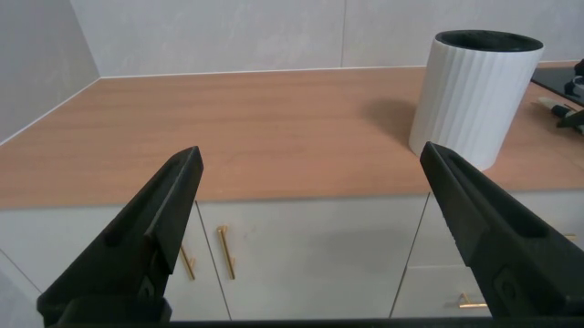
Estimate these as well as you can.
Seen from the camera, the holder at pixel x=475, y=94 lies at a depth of 0.423 meters.
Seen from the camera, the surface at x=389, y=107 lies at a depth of 0.713 meters.
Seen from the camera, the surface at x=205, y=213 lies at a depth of 0.507 meters.
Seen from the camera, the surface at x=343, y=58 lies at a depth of 0.953 meters.
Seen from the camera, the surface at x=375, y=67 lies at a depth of 0.973 meters.
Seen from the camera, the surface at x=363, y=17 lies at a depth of 0.881 meters.
